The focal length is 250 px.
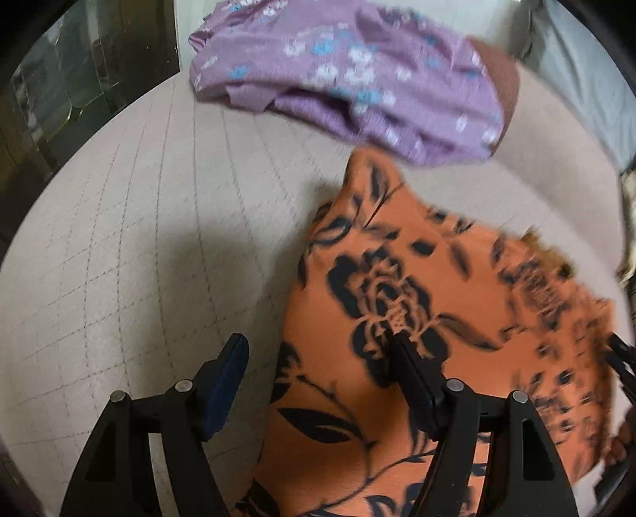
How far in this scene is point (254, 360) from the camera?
12.7cm

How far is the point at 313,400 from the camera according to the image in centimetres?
9.0

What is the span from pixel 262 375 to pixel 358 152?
137 mm

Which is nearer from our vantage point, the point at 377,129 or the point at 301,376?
the point at 301,376

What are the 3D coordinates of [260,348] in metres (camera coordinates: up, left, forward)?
(-0.043, 0.032, 0.131)

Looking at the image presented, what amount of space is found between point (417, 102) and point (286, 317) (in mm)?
261

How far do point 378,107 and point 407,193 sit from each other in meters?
0.123

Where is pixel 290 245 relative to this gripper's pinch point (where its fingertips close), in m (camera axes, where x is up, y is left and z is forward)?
(0.053, 0.018, 0.033)

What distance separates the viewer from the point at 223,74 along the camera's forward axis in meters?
0.187

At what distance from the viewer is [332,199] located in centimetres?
18.7

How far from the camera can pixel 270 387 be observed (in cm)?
12.1

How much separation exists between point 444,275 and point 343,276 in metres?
0.078

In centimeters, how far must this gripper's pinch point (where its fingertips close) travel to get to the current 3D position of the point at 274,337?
2.4

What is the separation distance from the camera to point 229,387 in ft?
0.278

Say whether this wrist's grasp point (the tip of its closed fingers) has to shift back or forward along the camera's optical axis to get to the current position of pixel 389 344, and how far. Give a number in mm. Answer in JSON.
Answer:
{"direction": "back", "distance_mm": 22}

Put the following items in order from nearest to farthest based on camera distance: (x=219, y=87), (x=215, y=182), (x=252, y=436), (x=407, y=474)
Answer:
(x=407, y=474)
(x=252, y=436)
(x=215, y=182)
(x=219, y=87)

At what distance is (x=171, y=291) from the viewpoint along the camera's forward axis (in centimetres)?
13.6

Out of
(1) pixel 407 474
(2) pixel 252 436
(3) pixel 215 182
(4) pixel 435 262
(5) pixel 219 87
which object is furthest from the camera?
(5) pixel 219 87

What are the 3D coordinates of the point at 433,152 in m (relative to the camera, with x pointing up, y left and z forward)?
(0.140, -0.135, 0.236)

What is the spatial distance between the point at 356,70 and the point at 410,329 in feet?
0.761

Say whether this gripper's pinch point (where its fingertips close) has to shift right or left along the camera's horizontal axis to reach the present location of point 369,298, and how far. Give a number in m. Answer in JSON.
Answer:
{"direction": "right", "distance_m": 0.027}

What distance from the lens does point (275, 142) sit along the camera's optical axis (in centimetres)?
21.3

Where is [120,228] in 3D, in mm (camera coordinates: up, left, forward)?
(37, 162, 150)

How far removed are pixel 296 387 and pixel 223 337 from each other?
0.060m

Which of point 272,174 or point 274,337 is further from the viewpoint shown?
point 272,174

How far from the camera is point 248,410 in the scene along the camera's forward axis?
114 millimetres

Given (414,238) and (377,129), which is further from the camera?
(377,129)
